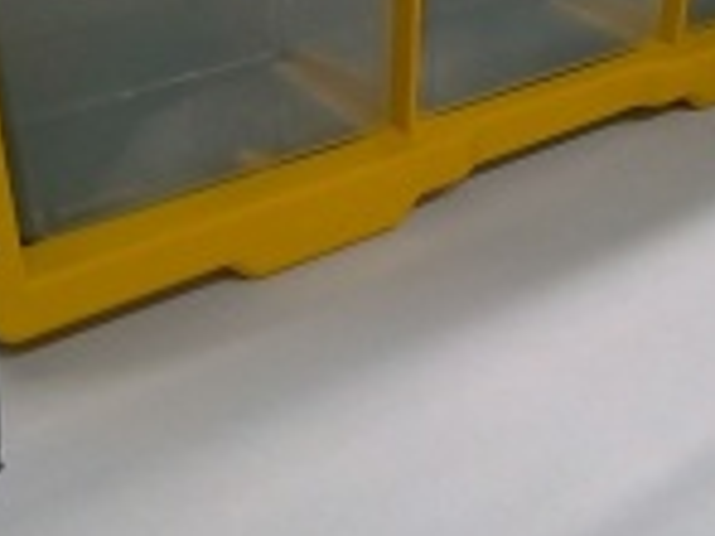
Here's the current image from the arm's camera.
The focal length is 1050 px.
Between the surface at (x=408, y=45) and the surface at (x=16, y=282), the one lying at greater depth is the surface at (x=408, y=45).
Looking at the surface at (x=123, y=171) and the surface at (x=437, y=504), what sits nearer the lens is the surface at (x=437, y=504).
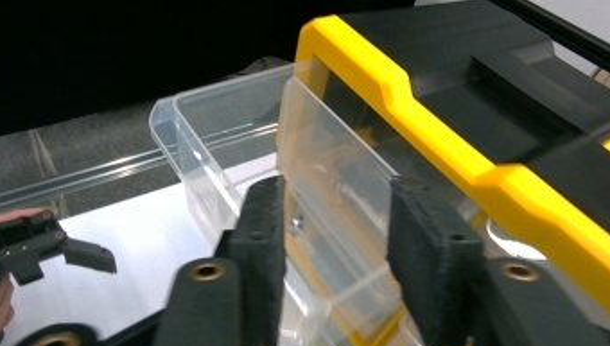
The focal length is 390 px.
Between the surface at (x=533, y=212) and the surface at (x=230, y=289), the one lying at greater depth is the surface at (x=533, y=212).
Looking at the surface at (x=280, y=72) and the surface at (x=540, y=49), what sits nearer the lens is the surface at (x=280, y=72).
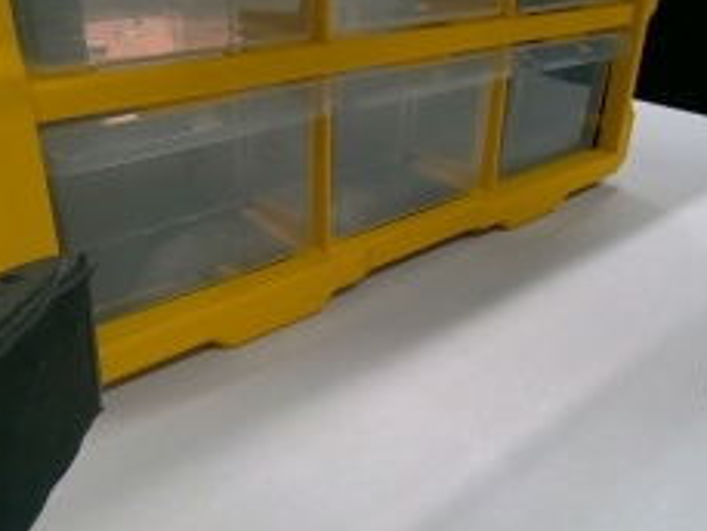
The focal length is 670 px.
Between the surface at (x=26, y=430) and the surface at (x=498, y=91), the one lying at greater depth is the surface at (x=498, y=91).
Looking at the surface at (x=331, y=267) and the surface at (x=693, y=514), what sits nearer the lens is the surface at (x=693, y=514).
